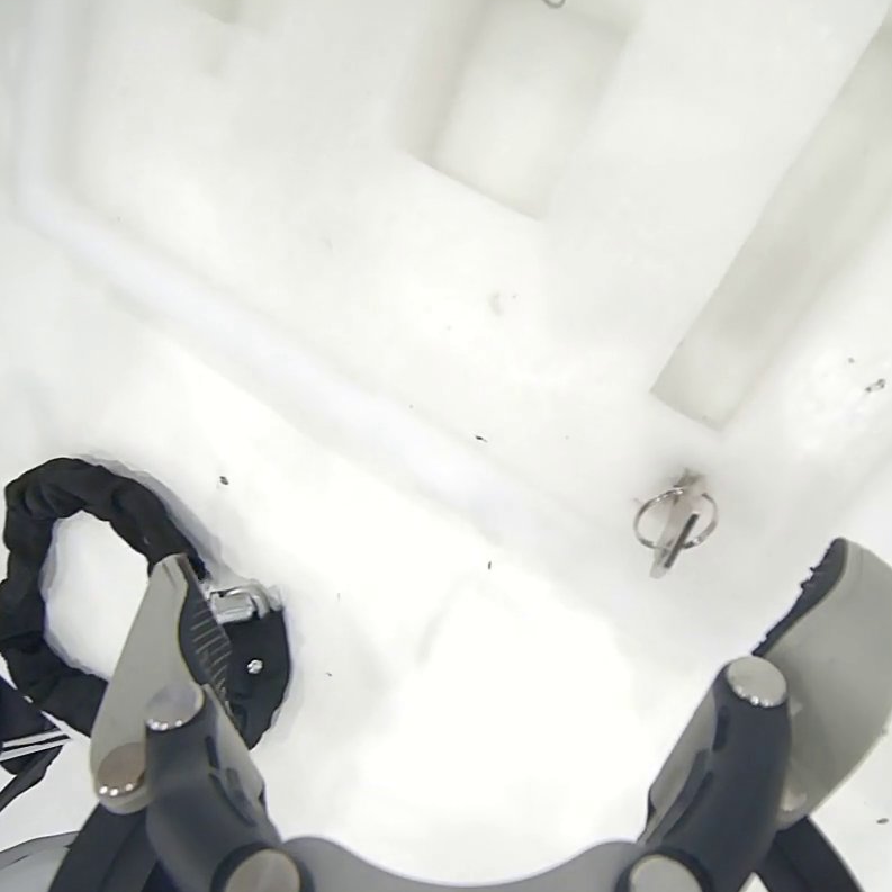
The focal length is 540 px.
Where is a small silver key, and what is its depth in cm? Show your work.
Location: (673, 521)
Endpoints: (644, 545), (713, 496)
Size in pixels = sqrt((713 - 644)^2 + (545 - 496)^2) = 85 px
True size: about 2.3 cm
Depth = focal length * true size / size in pixels = 540 * 2.3 / 85 = 14.6 cm
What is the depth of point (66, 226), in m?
0.192
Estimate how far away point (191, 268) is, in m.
0.182
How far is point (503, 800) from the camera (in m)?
0.261
